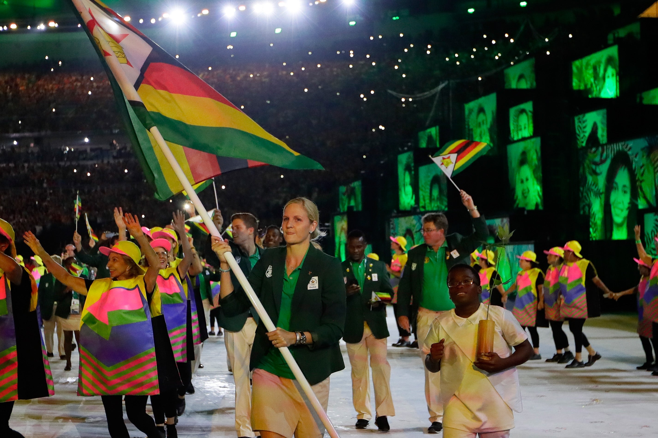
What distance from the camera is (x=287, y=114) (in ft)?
124

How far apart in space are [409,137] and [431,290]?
92.3 feet

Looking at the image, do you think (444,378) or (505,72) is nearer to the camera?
(444,378)

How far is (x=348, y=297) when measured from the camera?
740 centimetres

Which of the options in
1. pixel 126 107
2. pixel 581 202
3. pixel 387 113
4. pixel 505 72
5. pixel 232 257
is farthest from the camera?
pixel 387 113

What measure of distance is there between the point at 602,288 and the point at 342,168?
23638 mm

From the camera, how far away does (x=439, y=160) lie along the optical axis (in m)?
10.2

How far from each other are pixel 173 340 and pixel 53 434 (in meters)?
1.53

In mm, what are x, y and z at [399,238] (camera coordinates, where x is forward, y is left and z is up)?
(15429, -1234, -345)

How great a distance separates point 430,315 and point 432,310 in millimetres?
57

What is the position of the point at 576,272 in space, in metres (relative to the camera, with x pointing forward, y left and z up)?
(11.96, -3.34, -0.73)

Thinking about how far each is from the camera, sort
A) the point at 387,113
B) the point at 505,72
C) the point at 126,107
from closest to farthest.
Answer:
the point at 126,107 < the point at 505,72 < the point at 387,113

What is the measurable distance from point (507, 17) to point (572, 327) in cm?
2494

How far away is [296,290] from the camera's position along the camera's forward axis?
13.9ft

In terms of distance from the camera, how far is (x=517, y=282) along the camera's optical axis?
42.8ft

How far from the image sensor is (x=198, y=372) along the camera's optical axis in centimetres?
1145

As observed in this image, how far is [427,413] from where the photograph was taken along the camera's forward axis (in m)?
8.25

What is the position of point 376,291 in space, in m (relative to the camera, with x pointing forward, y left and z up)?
(7.57, -0.41, -0.63)

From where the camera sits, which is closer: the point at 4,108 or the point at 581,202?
the point at 581,202

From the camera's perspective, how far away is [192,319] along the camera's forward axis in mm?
7863

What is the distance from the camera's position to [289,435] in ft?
13.4

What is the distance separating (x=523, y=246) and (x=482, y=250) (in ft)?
18.2
